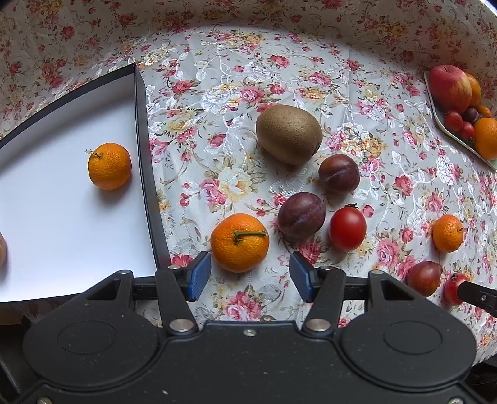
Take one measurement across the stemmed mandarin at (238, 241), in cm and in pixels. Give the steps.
Real span ~ 3.9 cm
Edges: (224, 219), (254, 267)
Apparent span = sqrt((254 - 224)**2 + (267 - 219)**2) = 57 px
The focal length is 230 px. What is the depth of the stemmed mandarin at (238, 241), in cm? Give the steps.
Distance = focal length * real span / apparent span = 230 * 3.9 / 57 = 15.7 cm
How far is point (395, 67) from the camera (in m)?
0.265
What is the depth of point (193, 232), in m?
0.181
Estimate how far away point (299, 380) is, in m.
0.040
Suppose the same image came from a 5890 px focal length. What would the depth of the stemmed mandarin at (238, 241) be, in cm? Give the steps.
Distance = focal length * real span / apparent span = 5890 * 3.9 / 57 = 403.0 cm
